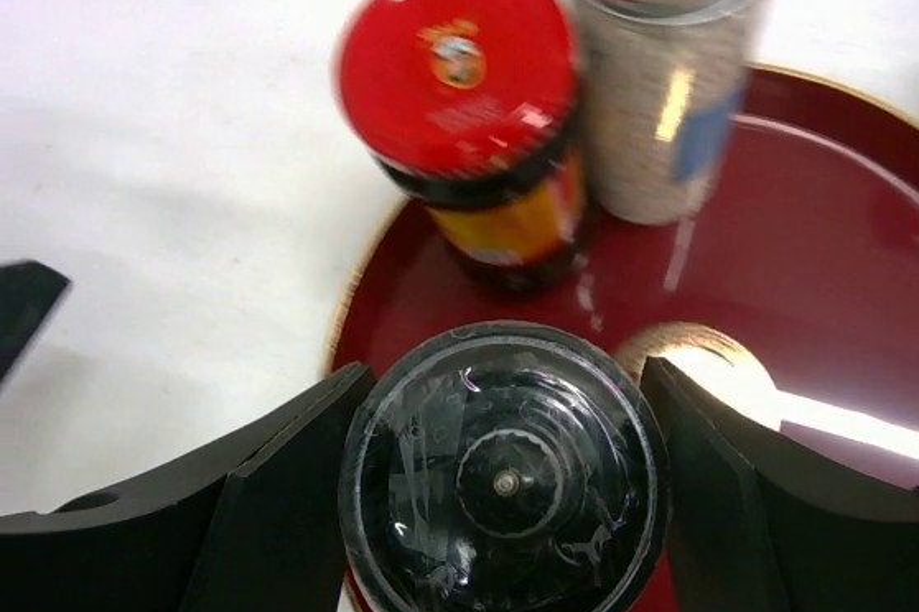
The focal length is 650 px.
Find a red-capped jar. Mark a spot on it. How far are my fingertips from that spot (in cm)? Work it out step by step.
Where the fingertips would meet: at (508, 376), depth ≈ 14.9 cm
Red-capped jar: at (461, 73), depth ≈ 16.9 cm
Forward = object depth - fingertip depth = 16.9 - 14.9 = 2.0 cm
Right of the fingertips ≈ -1.3 cm
Down from the fingertips ≈ -7.6 cm
Straight-line distance = √(forward² + right² + down²) = √(2.0² + (-1.3)² + (-7.6)²) = 8.0 cm
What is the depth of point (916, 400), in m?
0.260
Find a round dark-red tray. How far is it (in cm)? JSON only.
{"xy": [890, 287], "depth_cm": 27.3}
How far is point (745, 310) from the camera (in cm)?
27.8
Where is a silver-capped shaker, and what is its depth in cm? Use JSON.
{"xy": [667, 40], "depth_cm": 16.9}
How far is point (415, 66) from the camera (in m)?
0.171
